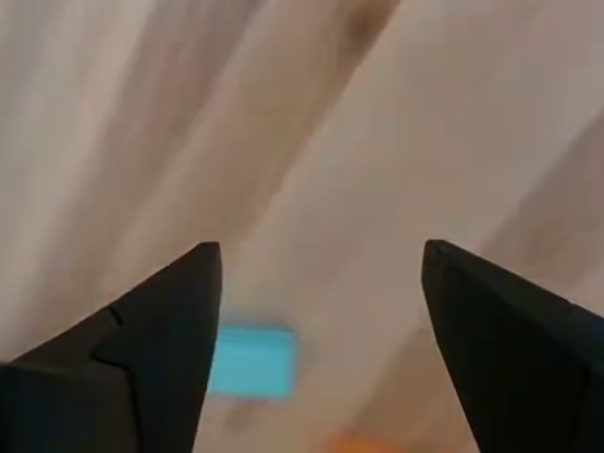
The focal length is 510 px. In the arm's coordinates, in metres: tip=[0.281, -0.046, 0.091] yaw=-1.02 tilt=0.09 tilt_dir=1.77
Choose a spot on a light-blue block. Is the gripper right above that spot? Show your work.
Light-blue block: pixel (254, 368)
Going straight down, the gripper lands at: (320, 144)
Gap right in the image ≈ -0.028 m
Gap up in the image ≈ -0.107 m
Image right, in the arm's axes = (cos(yaw), sin(yaw)) = (cos(-1.02), sin(-1.02)) = (0.523, -0.852)
Image up, in the arm's axes = (-sin(yaw), cos(yaw)) = (0.852, 0.523)
Move = gap right × image right + gap up × image up = -0.028 × (0.523, -0.852) + (-0.107) × (0.852, 0.523) = (-0.106, -0.032) m
Goal = tip + move = (0.281, -0.046) + (-0.106, -0.032) = (0.175, -0.078) m
Length of the move = √((-0.106)² + (-0.032)²) = 0.111 m
Lined up (within 0.02 m)? 0.111 ≥ 0.02, so no
